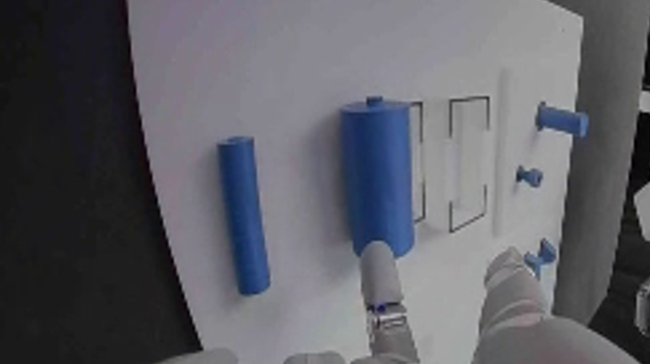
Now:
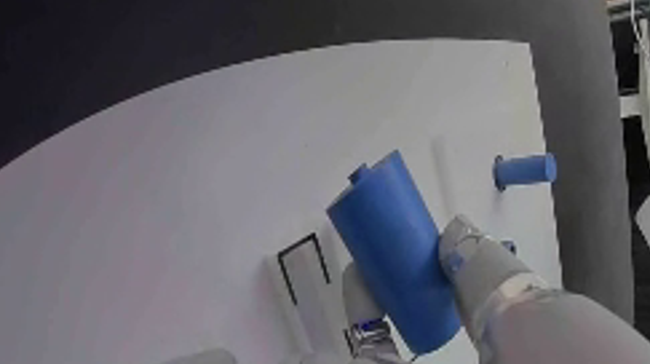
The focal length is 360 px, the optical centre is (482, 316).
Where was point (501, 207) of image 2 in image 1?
[535, 144]
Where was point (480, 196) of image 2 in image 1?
[523, 130]
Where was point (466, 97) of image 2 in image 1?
[530, 45]
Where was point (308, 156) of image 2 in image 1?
[422, 45]
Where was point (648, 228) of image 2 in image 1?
[643, 210]
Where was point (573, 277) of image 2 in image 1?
[570, 228]
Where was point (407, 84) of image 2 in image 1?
[495, 18]
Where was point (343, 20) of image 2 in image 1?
out of view
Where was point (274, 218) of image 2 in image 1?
[390, 80]
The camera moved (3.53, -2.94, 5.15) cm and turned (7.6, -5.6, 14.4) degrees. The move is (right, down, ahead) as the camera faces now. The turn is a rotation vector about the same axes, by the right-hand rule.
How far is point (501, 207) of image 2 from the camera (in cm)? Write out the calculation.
Match in image 1: (535, 144)
Lens distortion: too large to triangulate
Depth by eye ≈ 26.4 cm
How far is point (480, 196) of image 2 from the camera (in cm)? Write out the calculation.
Match in image 1: (523, 130)
Lens distortion: too large to triangulate
Depth by eye ≈ 24.1 cm
